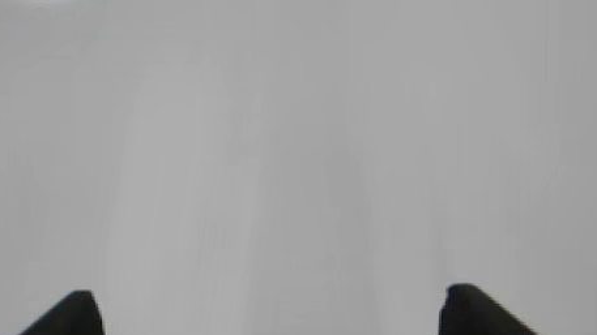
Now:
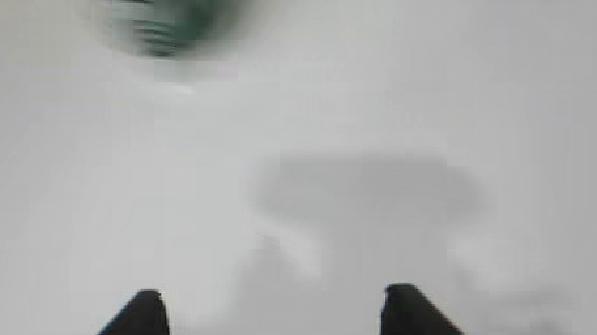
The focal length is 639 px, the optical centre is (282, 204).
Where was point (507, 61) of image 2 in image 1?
out of view
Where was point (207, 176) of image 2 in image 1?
[124, 22]
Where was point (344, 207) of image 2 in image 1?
[210, 26]
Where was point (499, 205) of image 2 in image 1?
[297, 15]
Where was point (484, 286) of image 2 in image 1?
[295, 48]
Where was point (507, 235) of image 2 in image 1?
[303, 26]
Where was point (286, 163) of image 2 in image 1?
[173, 11]
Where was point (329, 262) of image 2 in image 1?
[206, 50]
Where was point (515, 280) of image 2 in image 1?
[311, 44]
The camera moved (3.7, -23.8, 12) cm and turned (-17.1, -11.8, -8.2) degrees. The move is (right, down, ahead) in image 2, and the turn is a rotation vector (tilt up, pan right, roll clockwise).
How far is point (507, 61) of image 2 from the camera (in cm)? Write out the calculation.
Same point in image 1: out of view, so can't triangulate
Depth ≈ 25.9 cm
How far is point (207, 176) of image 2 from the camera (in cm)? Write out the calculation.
Same point in image 1: (124, 22)
Lens distortion: small
Without the rotation = (124, 22) rotated by (17.1, 11.8, 8.2) degrees = (292, -217)
Shift in y = -217 - 176 = -393 px
Pixels from centre = -217 - 204 = -421 px
Depth = (focal length · move down - pixels from centre · move ahead) / shift = (639 · (-23.8) - (-421) · 12) / (-393) = (-15208.2 - (-5052)) / (-393) = -10156.2 / (-393) = 25.8 cm
